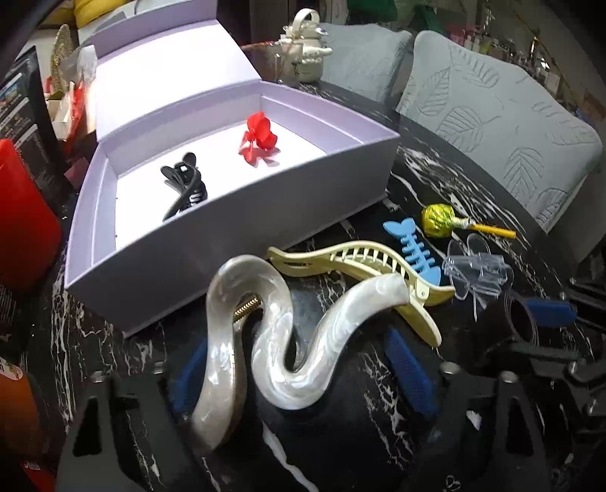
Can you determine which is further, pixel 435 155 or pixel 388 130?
pixel 435 155

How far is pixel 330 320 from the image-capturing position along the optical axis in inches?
3.46

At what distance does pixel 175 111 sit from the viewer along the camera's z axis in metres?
0.205

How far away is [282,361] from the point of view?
0.079 metres

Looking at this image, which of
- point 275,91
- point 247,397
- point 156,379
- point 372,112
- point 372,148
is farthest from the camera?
point 372,112

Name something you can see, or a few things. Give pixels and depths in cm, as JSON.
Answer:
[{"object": "lavender box", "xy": [235, 242], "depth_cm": 11.8}, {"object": "wavy pearl hair clip", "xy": [265, 341], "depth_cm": 8.2}]

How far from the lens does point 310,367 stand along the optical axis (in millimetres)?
76

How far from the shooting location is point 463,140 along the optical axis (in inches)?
12.59

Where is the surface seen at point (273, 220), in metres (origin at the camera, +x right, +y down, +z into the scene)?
(-0.015, -0.019, 0.123)

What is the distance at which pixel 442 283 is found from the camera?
13.2 cm

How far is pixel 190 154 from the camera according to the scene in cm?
18.7

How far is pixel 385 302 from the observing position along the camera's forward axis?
94 millimetres

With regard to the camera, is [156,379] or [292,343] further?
[292,343]

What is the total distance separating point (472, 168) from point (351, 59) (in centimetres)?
61.1

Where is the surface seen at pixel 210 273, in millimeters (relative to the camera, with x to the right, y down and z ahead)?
(-50, 9, 121)

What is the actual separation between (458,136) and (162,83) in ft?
1.619

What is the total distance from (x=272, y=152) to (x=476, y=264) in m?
0.205

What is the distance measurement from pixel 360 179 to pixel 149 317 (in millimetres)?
158
